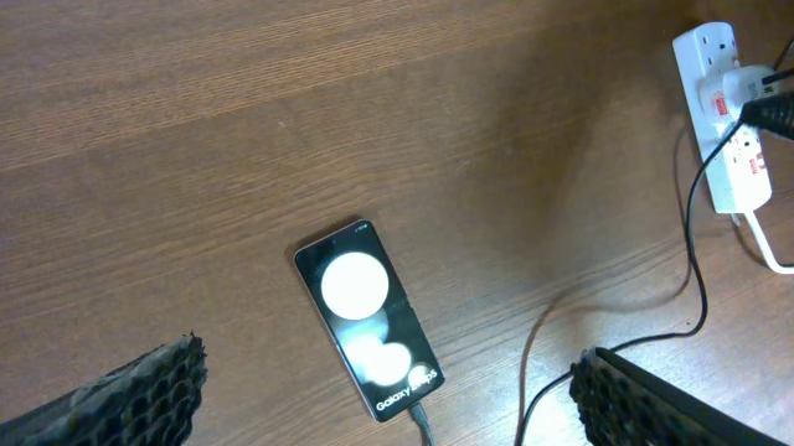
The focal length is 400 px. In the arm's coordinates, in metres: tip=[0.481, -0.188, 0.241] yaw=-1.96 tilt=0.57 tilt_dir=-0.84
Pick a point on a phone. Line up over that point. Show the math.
Phone: at (343, 264)
Where the gripper would land: (315, 280)
Offset right in the picture ≈ 0.022 m
Offset up in the picture ≈ 0.013 m
Picture right, in the arm's axes = (cos(yaw), sin(yaw)) = (cos(-1.96), sin(-1.96)) = (-0.379, -0.925)
Picture up, in the arm's axes = (-sin(yaw), cos(yaw)) = (0.925, -0.379)
Move = offset right × picture right + offset up × picture up = 0.022 × (-0.379, -0.925) + 0.013 × (0.925, -0.379) = (0.004, -0.025) m
Target = tip + move = (0.481, -0.188) + (0.004, -0.025) = (0.485, -0.213) m
Length of the move = √(0.004² + (-0.025)²) = 0.025 m
Lined up before moving (within 0.02 m)? 0.025 ≥ 0.02, so no
